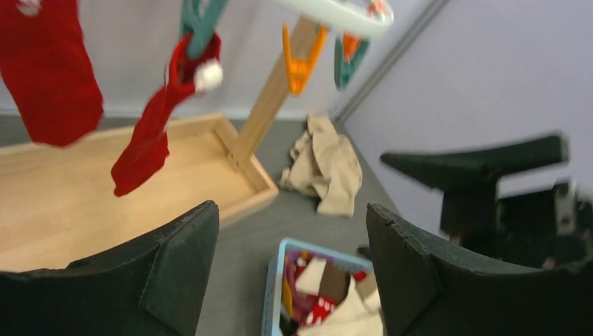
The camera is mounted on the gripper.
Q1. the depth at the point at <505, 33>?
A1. Roughly 68.6 centimetres.

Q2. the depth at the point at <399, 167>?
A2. Roughly 24.9 centimetres.

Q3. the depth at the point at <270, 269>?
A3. Roughly 55.5 centimetres.

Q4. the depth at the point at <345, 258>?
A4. Roughly 57.7 centimetres.

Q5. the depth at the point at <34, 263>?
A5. Roughly 40.8 centimetres.

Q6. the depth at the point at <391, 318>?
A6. Roughly 11.0 centimetres.

